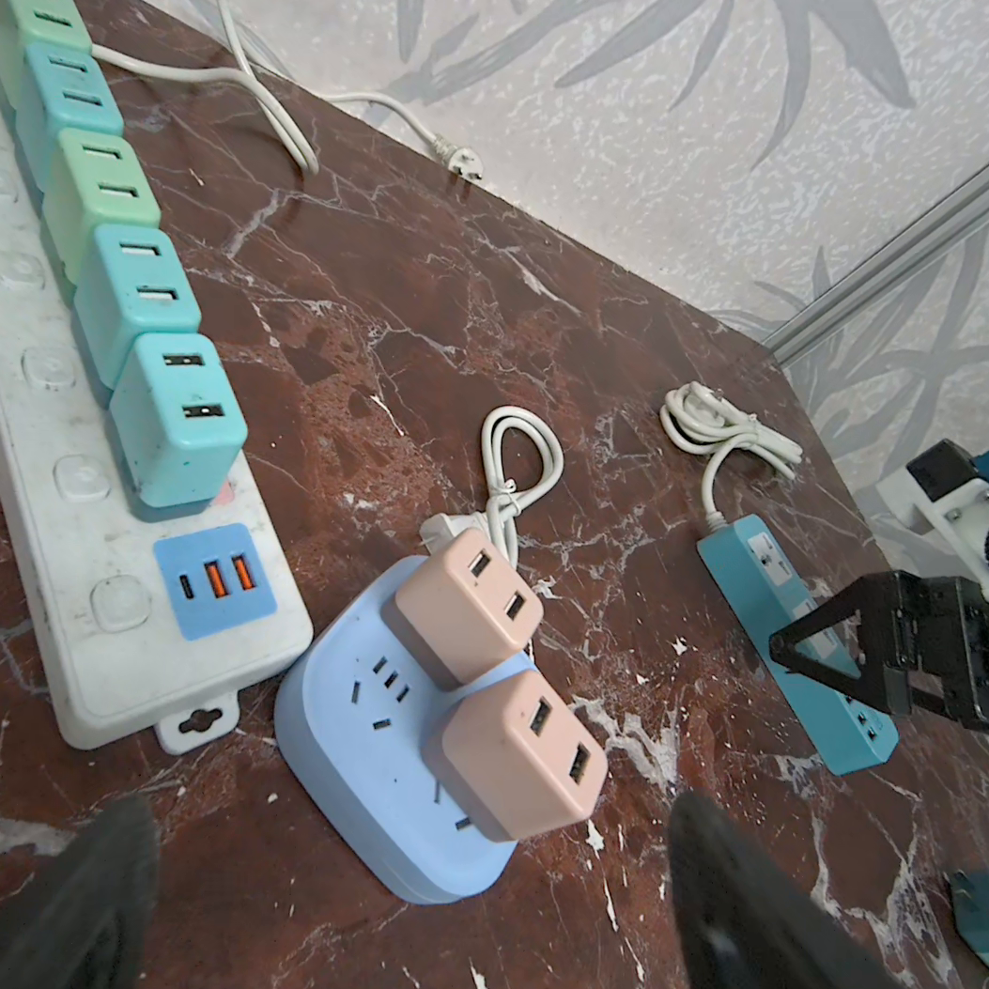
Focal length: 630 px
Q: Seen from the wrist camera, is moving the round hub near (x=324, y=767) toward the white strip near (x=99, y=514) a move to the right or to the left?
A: Left.
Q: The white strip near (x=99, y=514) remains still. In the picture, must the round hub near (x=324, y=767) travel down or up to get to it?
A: Up.
